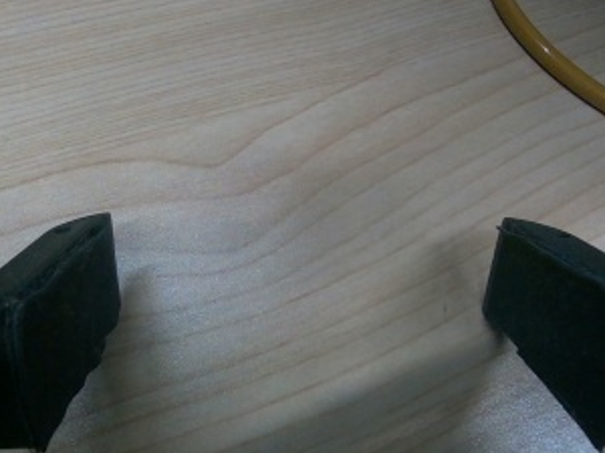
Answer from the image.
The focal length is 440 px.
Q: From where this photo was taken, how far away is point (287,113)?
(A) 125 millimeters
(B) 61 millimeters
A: A
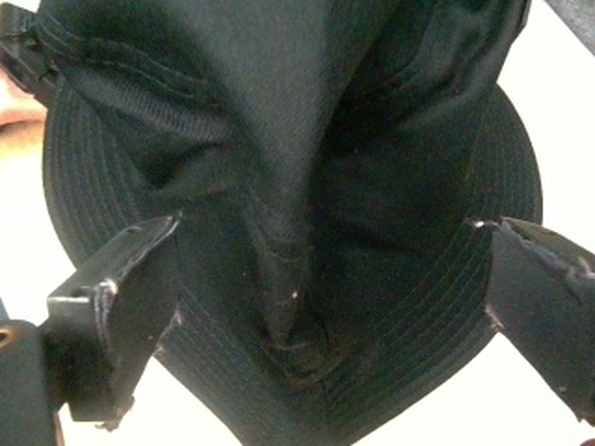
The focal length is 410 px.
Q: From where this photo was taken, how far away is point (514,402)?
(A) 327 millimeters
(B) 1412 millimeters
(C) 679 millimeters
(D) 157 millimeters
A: A
